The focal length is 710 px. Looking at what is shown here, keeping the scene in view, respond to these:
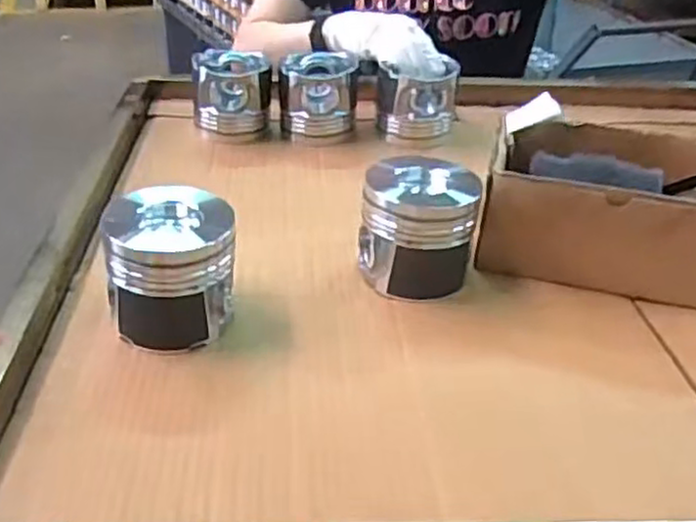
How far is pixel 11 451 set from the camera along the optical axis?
0.424 meters

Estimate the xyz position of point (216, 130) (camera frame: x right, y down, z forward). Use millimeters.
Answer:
(-160, -159, 852)

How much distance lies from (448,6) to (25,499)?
0.917m

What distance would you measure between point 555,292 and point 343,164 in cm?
29.5

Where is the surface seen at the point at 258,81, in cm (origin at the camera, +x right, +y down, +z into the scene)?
(-10.4, -20.8, 81.1)

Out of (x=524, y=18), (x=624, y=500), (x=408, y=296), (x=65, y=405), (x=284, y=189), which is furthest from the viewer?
(x=524, y=18)

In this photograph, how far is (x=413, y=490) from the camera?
418 mm

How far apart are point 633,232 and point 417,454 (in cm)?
26.1

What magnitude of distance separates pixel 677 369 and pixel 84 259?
474 millimetres

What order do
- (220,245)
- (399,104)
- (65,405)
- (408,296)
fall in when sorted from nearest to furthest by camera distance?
(65,405)
(220,245)
(408,296)
(399,104)

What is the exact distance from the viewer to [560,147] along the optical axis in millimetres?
677

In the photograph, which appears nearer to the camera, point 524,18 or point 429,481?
point 429,481

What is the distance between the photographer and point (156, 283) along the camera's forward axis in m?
0.492

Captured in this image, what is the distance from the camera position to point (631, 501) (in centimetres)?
41.1

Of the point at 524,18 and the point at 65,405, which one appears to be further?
the point at 524,18

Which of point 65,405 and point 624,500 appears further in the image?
point 65,405

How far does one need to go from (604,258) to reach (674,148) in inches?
6.29

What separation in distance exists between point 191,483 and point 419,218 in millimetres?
270

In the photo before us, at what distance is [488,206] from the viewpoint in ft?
1.947

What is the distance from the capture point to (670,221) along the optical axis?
55.4 centimetres

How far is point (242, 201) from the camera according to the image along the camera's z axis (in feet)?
2.344

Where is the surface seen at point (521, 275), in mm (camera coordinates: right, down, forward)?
(149, 12, 625)

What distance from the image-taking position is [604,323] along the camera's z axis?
1.874 feet
